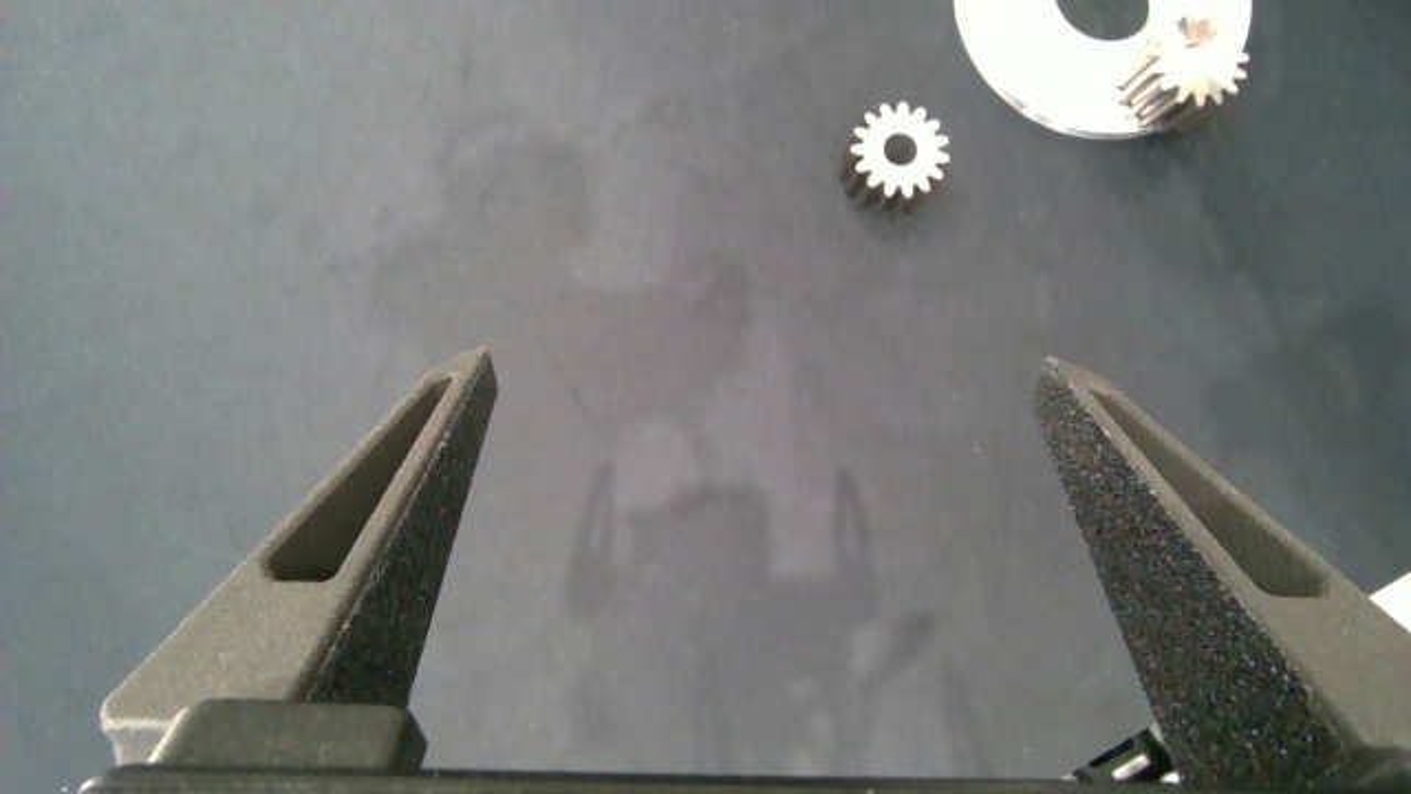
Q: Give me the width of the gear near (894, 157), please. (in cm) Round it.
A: 4
